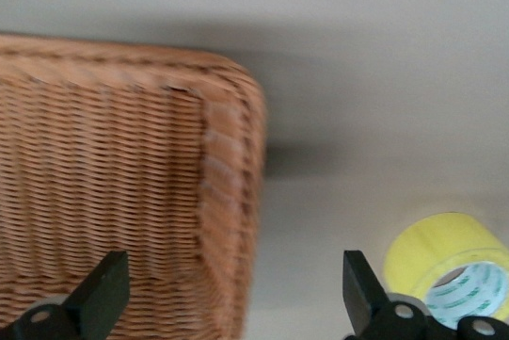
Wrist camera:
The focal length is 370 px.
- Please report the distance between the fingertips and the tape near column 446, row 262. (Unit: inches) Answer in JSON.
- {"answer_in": 8.7}
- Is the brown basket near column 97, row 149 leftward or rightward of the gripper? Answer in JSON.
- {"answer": "left"}
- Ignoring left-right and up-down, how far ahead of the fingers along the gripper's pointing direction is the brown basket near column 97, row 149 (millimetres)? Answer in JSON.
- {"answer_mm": 107}
